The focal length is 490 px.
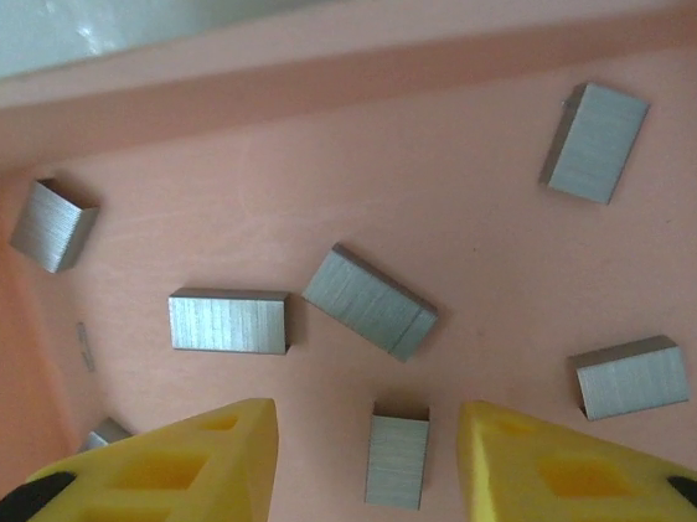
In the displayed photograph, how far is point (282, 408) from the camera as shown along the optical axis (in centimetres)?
11.6

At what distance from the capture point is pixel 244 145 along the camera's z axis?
0.102m

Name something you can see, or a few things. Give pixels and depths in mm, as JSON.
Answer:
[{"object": "pink tray", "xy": [340, 50], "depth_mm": 57}]

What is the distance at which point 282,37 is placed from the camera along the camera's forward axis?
0.183 ft

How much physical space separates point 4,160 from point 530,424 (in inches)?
4.37

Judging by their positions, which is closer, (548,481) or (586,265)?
(548,481)

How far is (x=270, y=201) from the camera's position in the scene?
10.4 cm

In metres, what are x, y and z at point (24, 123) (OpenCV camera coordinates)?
(-0.050, -0.021, 0.075)

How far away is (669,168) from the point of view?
9.2 centimetres

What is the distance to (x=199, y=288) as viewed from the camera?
0.111 metres

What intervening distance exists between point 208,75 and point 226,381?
7.6 centimetres

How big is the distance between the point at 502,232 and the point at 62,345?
106 millimetres

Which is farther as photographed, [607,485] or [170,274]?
[170,274]

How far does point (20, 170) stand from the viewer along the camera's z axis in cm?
10.5

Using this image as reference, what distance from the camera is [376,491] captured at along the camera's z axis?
11.5 centimetres

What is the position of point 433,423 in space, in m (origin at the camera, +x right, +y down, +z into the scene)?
(0.019, 0.037, 0.111)

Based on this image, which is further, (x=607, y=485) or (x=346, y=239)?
(x=346, y=239)
